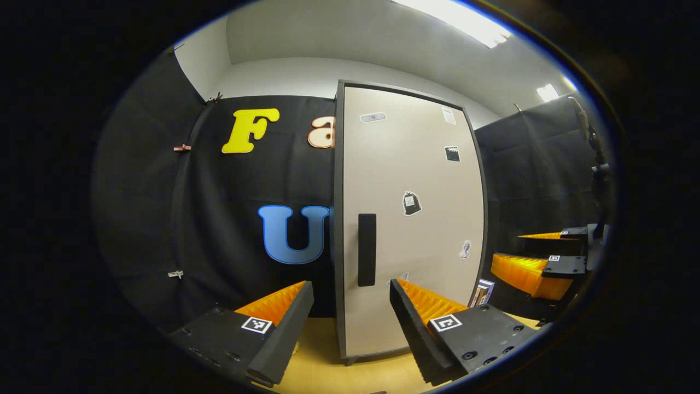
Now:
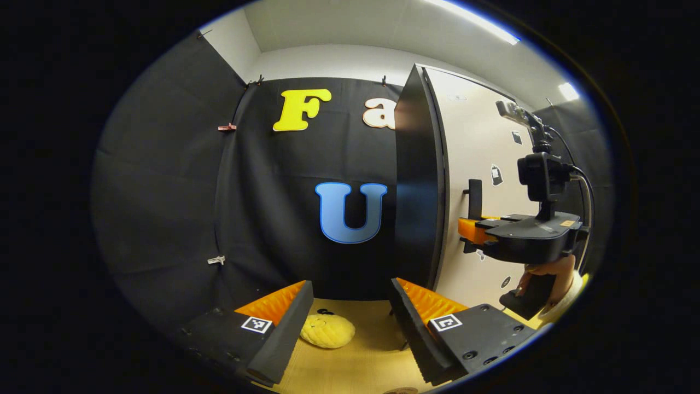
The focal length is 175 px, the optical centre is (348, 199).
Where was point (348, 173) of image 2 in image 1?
[290, 196]
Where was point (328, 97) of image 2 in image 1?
[276, 117]
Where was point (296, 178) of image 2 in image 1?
[241, 201]
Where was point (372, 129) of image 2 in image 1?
[316, 150]
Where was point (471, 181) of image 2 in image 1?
[362, 216]
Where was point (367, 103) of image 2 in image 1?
[315, 122]
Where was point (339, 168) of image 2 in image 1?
[281, 191]
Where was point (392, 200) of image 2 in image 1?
[328, 223]
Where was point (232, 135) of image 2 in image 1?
[186, 156]
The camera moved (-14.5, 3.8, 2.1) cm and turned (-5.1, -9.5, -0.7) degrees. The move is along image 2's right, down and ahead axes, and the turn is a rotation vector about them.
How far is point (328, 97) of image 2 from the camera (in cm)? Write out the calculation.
In image 1: (276, 117)
Lens distortion: too large to triangulate
Depth by eye ≈ 78.4 cm
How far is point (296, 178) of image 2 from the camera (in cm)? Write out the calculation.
In image 1: (241, 201)
Lens distortion: too large to triangulate
Depth by eye ≈ 75.7 cm
